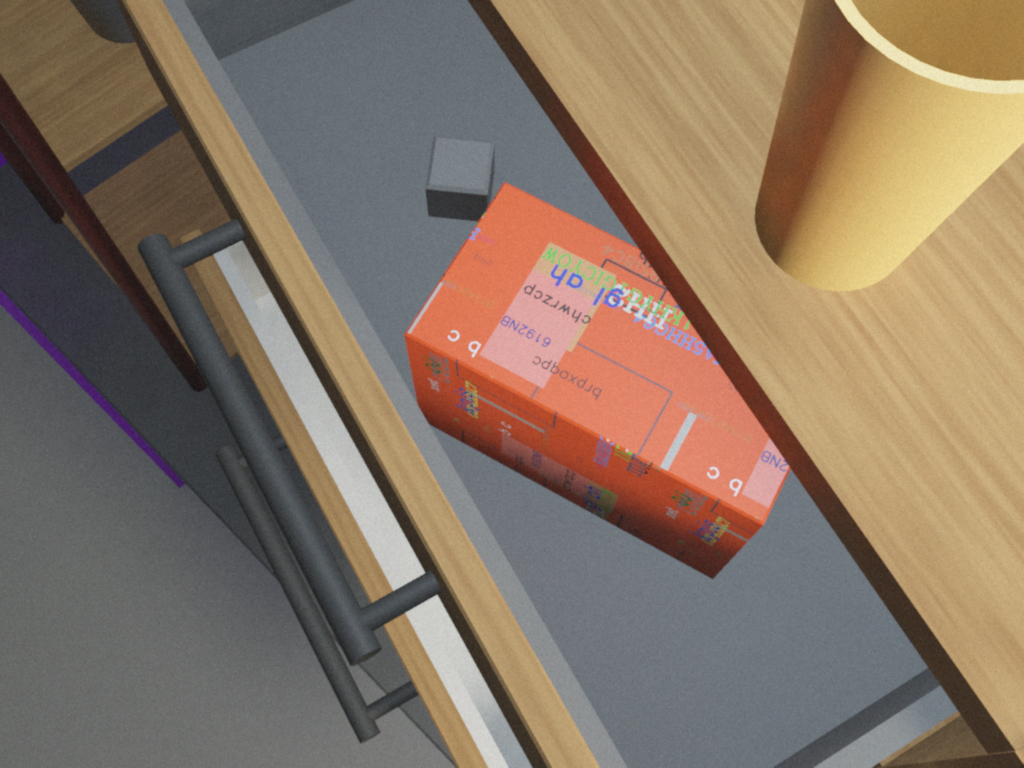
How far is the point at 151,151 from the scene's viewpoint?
3.113 feet

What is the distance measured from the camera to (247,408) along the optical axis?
36.7cm

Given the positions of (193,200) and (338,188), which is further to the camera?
(193,200)

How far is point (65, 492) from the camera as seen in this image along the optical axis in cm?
167.6

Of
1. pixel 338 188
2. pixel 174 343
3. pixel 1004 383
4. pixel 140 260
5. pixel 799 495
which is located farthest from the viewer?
pixel 140 260

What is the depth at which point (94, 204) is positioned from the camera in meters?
0.929

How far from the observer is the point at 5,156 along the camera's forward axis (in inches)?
32.81

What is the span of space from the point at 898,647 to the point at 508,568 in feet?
0.499

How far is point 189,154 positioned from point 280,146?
21.04 inches

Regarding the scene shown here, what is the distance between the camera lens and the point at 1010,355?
0.317 metres

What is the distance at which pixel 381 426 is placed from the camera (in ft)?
1.071

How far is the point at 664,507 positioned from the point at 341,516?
0.220 meters

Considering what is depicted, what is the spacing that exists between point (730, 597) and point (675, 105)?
17.0 centimetres

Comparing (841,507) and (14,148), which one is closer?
(841,507)

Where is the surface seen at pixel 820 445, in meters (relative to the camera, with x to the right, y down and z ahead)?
(0.085, 0.017, 0.306)

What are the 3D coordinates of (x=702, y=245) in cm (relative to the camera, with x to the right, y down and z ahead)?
(5.6, -4.1, 32.8)

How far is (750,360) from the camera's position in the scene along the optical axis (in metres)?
0.315
